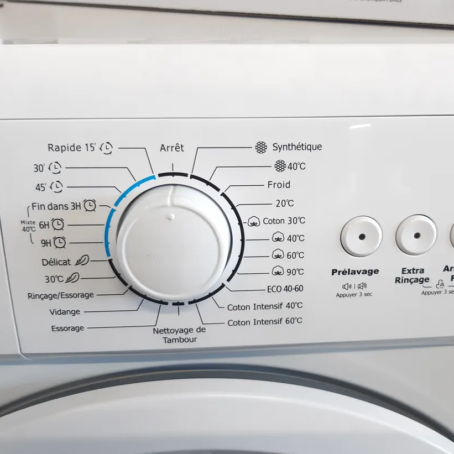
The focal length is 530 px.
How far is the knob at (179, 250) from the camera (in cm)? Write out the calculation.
Endpoints: (115, 243), (232, 243)
True size ≈ 5.5 cm
Size in pixels = 232 - 115 = 117 px
Distance from the camera = focal length · true size / size in pixels = 530 · 5.5 / 117 = 24.9 cm
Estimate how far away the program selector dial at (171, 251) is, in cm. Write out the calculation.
Endpoints: (107, 243), (233, 243)
True size ≈ 5.9 cm
Size in pixels = 233 - 107 = 126 px
Distance from the camera = focal length · true size / size in pixels = 530 · 5.9 / 126 = 24.8 cm
